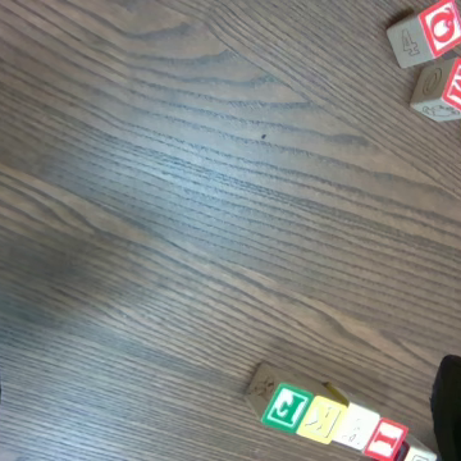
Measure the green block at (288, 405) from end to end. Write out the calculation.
Real size ~ 2.9 cm
Endpoints: (278, 428), (296, 388)
Apparent size = sqrt((296 - 278)**2 + (428 - 388)**2) = 44 px
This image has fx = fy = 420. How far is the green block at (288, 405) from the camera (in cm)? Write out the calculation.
Depth = focal length * real size / apparent size = 420 * 2.9 / 44 = 27.7 cm
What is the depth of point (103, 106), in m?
0.241
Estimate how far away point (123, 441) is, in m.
0.274
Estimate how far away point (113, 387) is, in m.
0.267
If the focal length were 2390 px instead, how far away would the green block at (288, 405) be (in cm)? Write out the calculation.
Depth = focal length * real size / apparent size = 2390 * 2.9 / 44 = 157.5 cm
